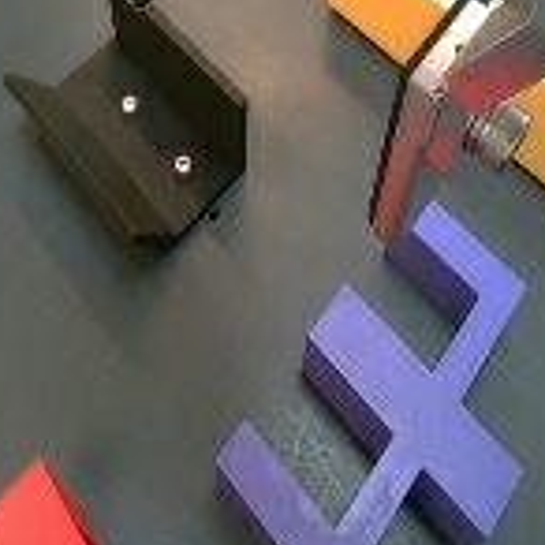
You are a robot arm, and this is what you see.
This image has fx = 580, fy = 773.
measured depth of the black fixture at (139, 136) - 35.3 cm
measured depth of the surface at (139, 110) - 36.0 cm
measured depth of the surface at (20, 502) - 21.5 cm
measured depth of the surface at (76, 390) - 30.0 cm
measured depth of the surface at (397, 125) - 11.9 cm
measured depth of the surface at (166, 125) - 35.8 cm
